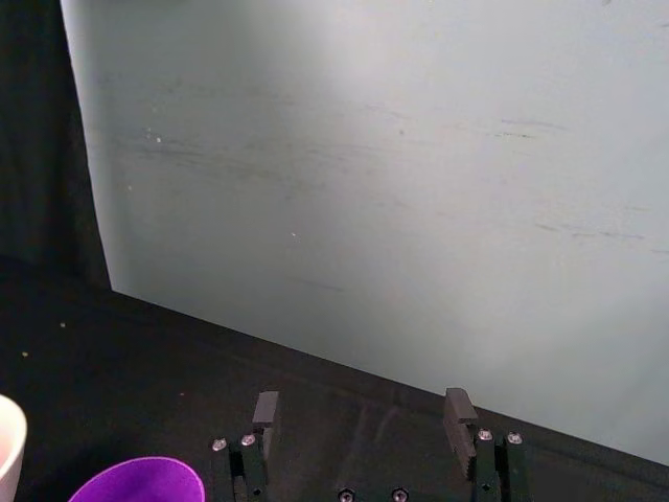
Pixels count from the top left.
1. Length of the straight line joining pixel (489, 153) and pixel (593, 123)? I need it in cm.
That's roughly 13.7cm.
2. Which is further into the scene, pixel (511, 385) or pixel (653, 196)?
Pixel (511, 385) is more distant.
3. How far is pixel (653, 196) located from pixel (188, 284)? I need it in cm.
~85.3cm
